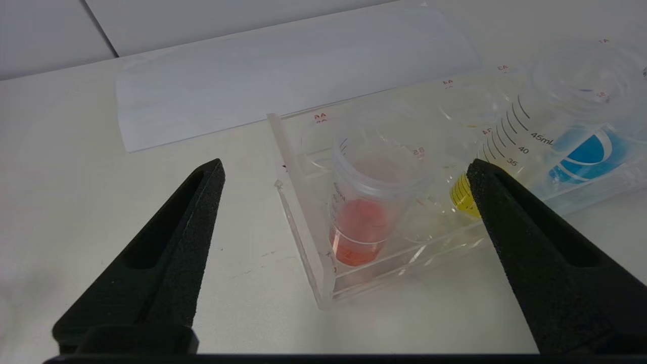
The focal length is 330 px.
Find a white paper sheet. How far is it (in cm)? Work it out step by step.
Location: (335, 57)
Edge pixels: (118, 107), (453, 26)
Apparent span = √((453 − 118)² + (107 − 26)²) = 345 px
Physical span ≈ 30.4 cm
Distance = focal length × physical span / apparent span = 330 × 30.4 / 345 = 29.1 cm
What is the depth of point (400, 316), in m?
0.18
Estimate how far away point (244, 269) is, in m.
0.19
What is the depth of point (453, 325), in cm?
18.0
